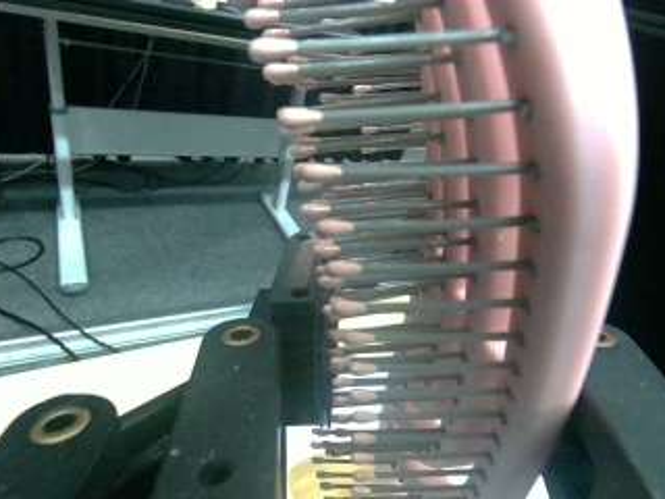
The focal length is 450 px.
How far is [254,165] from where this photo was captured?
2200mm

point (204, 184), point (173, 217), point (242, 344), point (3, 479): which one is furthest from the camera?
point (204, 184)

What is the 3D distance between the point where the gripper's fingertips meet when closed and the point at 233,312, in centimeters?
128.3

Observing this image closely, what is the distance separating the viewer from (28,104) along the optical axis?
1468 mm

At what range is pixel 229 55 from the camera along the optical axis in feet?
5.36

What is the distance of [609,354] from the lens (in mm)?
70

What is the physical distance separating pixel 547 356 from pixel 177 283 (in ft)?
4.70

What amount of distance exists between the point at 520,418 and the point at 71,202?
1.66m

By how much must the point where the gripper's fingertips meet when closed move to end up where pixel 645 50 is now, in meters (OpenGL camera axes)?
(0.739, 0.486, -0.937)

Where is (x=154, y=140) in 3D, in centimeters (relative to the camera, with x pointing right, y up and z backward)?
(-59.4, 36.6, -153.2)

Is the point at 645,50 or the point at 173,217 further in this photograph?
the point at 173,217

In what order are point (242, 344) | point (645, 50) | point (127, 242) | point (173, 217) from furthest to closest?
point (173, 217) → point (127, 242) → point (645, 50) → point (242, 344)

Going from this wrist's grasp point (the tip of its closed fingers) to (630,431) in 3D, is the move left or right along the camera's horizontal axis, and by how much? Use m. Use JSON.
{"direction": "right", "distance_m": 0.024}

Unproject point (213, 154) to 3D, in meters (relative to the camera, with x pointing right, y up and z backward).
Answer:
(-0.430, 0.342, -1.647)

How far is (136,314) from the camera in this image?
1.26 meters

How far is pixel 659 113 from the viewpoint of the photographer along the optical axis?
1.03 m

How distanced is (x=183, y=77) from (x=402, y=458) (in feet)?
5.72

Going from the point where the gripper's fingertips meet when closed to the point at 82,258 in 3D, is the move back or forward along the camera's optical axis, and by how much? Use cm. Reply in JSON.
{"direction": "forward", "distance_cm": 123.2}

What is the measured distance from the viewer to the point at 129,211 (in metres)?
1.66

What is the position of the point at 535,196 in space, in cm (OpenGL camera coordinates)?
(2.4, 0.6, -5.2)

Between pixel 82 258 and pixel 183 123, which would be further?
pixel 183 123

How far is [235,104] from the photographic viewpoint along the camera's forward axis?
5.750 feet

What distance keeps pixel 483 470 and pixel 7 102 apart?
1783 mm

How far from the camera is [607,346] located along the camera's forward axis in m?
0.07

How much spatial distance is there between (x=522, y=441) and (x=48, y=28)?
1479 millimetres

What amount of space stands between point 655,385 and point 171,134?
164.6 cm
